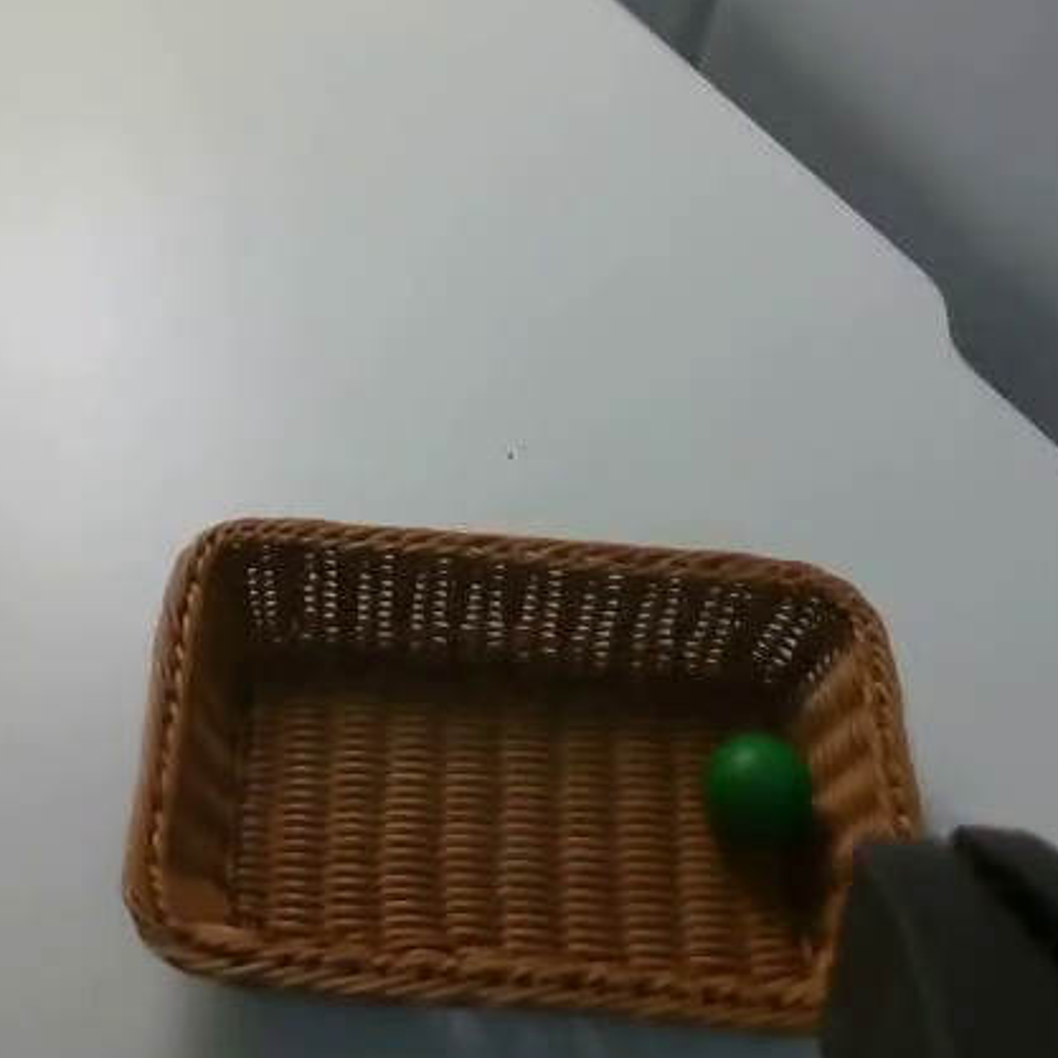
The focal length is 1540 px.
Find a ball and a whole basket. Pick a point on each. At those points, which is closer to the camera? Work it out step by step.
Ball: pixel (759, 787), depth ≈ 62.2 cm
Whole basket: pixel (442, 960), depth ≈ 55.0 cm
Comparison: 55.0 < 62.2
Closer to the camera: whole basket
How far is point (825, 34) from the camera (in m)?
0.915
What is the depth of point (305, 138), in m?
0.874
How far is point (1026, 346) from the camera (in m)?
0.860
